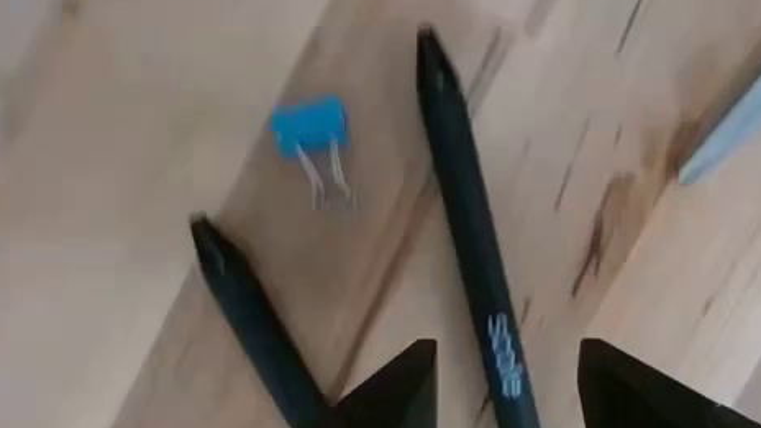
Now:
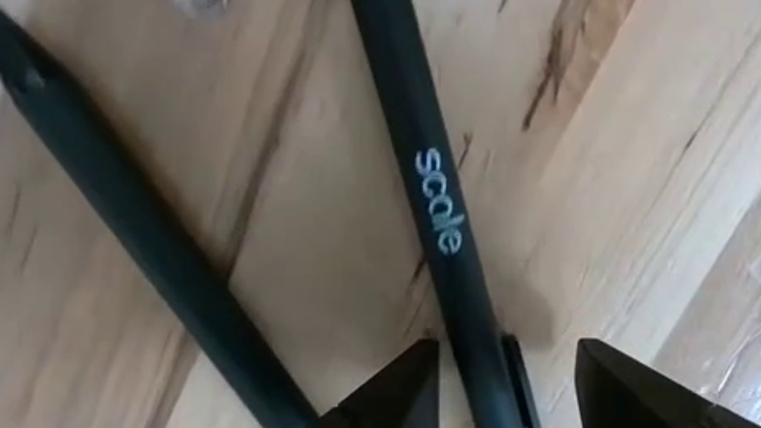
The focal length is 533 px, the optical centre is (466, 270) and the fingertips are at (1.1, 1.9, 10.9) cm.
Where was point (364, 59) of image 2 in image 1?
[452, 242]
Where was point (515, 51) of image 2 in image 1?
[566, 239]
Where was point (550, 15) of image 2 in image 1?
[592, 213]
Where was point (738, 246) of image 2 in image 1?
[755, 388]
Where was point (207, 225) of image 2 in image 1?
[322, 366]
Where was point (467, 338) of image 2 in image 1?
out of view
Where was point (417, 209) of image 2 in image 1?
[487, 361]
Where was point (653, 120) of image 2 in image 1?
[677, 289]
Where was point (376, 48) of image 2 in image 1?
[459, 232]
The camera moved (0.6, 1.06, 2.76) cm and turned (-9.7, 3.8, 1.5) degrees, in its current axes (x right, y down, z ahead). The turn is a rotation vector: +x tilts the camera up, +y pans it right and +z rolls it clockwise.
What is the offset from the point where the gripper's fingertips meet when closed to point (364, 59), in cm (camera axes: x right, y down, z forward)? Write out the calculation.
Same point in image 1: (452, 242)
Lens distortion: small
Without the rotation = (452, 242) rotated by (9.7, -3.8, -1.5) degrees = (414, 150)
Disparity in y = 150 - 59 = 91 px
Pixels from centre = 150 - 270 = -120 px
Depth = (focal length × move down - pixels from centre × move ahead) / disparity = (533 × 1.06 - (-120) × 2.76) / 91 = (564.98 - (-331.2)) / 91 = 896.18 / 91 = 9.8 cm
Right of the camera = (x - centre x) × depth / focal length = (364 - 466) × 9.8 / 533 = -1.9 cm
Down from the camera = (y - centre y) × depth / focal length = (59 - 270) × 9.8 / 533 = -3.9 cm
Offset = (right, down, depth) - fingertips = (-1.9, -3.9, 9.8) - (1.1, 1.9, 10.9) = (-3.0, -5.8, -1.1) cm
Between the fingers? no
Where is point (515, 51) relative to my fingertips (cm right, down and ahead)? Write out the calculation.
Same point in image 1: (566, 239)
Lens distortion: small
Without the rotation = (566, 239) rotated by (9.7, -3.8, -1.5) degrees = (530, 145)
Disparity in y = 145 - 51 = 94 px
Pixels from centre = 145 - 270 = -125 px
Depth = (focal length × move down - pixels from centre × move ahead) / disparity = (533 × 1.06 - (-125) × 2.76) / 94 = (564.98 - (-345)) / 94 = 909.98 / 94 = 9.7 cm
Right of the camera = (x - centre x) × depth / focal length = (515 - 466) × 9.7 / 533 = 0.9 cm
Down from the camera = (y - centre y) × depth / focal length = (51 - 270) × 9.7 / 533 = -4.0 cm
Offset = (right, down, depth) - fingertips = (0.9, -4.0, 9.7) - (1.1, 1.9, 10.9) = (-0.2, -5.9, -1.2) cm
Between the fingers? no
